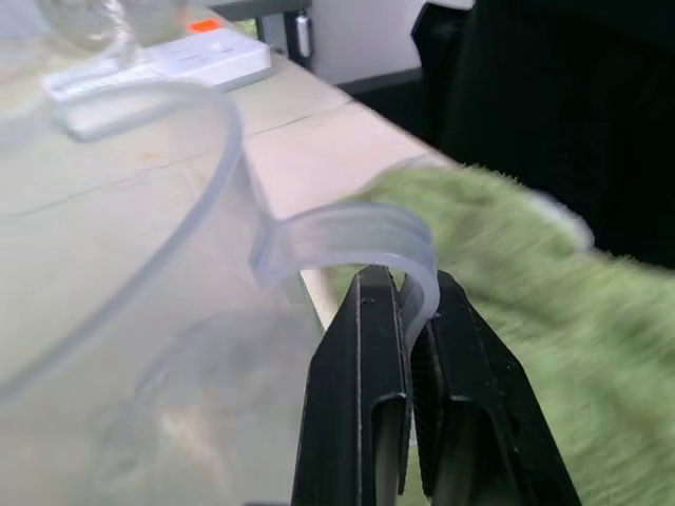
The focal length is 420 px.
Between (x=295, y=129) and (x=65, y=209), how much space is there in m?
0.159

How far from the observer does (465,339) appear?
0.216 ft

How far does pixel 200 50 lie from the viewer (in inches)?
15.33

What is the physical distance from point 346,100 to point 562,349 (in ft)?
0.924

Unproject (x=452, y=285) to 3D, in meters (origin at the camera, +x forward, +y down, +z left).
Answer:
(0.077, 0.006, -0.022)

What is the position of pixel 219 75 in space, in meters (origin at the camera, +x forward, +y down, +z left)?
(0.367, -0.157, 0.102)

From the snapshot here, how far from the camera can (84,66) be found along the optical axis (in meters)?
0.353

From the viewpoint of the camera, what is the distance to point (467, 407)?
0.059 meters

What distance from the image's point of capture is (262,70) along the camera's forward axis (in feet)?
1.257

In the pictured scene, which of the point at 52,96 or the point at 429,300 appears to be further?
the point at 52,96

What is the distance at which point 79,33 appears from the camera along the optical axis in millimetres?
417

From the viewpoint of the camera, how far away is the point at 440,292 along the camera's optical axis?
74 millimetres

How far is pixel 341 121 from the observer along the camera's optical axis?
0.315 meters

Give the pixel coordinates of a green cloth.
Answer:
(528, 264)

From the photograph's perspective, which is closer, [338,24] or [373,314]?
[373,314]

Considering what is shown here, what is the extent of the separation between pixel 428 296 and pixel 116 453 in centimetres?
13.7
